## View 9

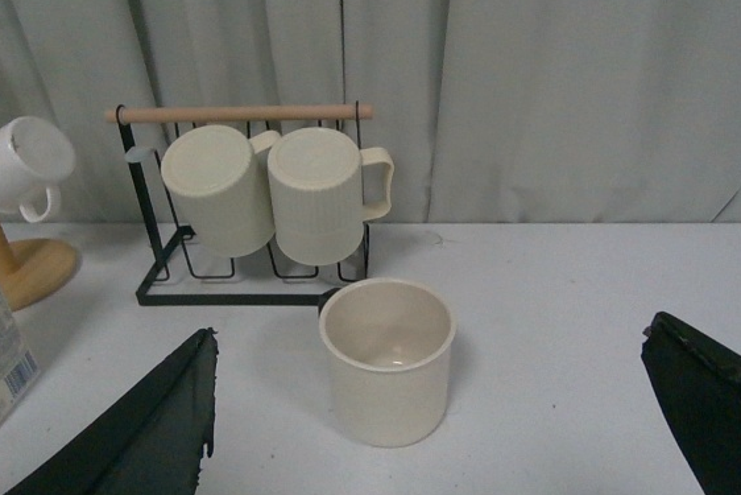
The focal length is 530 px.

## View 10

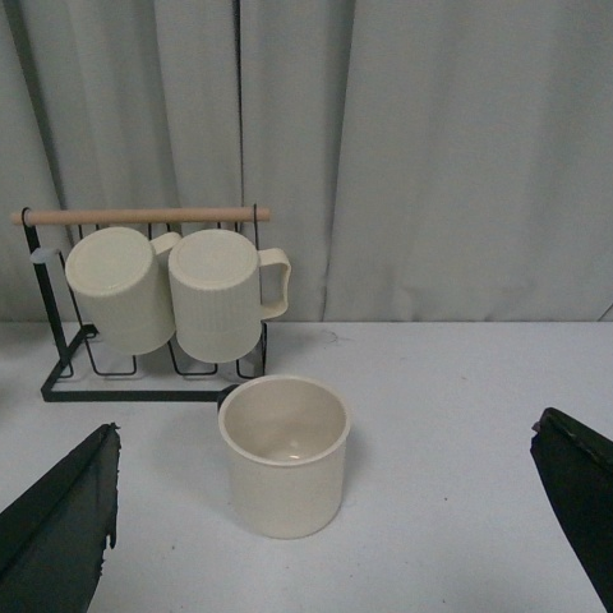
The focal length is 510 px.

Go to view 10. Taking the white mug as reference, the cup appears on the right side in the photo.
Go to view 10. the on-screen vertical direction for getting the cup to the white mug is up
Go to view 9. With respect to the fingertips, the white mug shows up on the left side of the frame.
